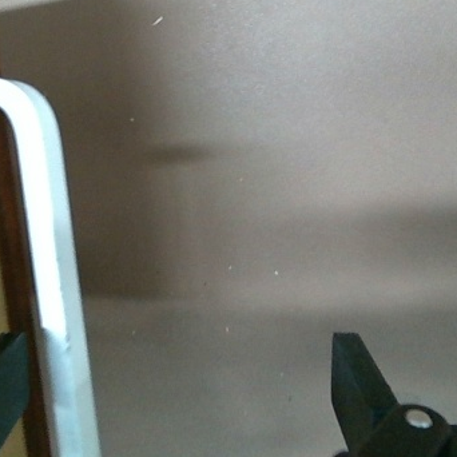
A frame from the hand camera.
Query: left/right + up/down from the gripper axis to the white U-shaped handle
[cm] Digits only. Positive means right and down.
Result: -3.2, 0.7
